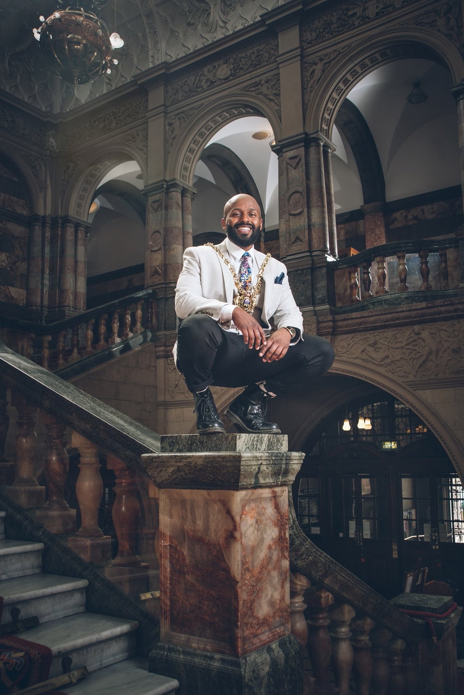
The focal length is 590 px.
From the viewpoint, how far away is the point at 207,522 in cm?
215

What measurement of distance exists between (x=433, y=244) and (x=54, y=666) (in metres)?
6.51

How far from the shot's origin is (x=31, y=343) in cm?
1038

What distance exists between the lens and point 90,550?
2740mm

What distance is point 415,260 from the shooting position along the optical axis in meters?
9.24

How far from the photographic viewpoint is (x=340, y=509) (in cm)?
1055

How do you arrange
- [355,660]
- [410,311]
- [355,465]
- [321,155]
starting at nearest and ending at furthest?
1. [355,660]
2. [410,311]
3. [321,155]
4. [355,465]

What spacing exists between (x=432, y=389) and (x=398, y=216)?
6.05m

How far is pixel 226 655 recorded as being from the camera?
2051 millimetres

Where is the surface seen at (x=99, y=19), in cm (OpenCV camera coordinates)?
(-154, -382, 687)

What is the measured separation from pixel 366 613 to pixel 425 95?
10.2m

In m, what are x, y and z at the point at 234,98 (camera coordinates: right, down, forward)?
(0.05, -4.06, 9.64)

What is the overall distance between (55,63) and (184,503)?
249 inches

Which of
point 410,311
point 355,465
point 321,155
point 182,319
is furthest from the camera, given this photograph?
point 355,465

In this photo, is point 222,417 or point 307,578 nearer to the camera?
point 307,578

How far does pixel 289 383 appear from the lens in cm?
238

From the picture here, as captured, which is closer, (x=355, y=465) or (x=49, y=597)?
(x=49, y=597)

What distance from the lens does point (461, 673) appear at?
22.7 ft

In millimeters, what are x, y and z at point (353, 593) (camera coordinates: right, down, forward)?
(557, 1128, 2713)

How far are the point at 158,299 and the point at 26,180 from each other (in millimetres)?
4296

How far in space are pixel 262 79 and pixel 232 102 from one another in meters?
0.62

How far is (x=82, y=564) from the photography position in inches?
107
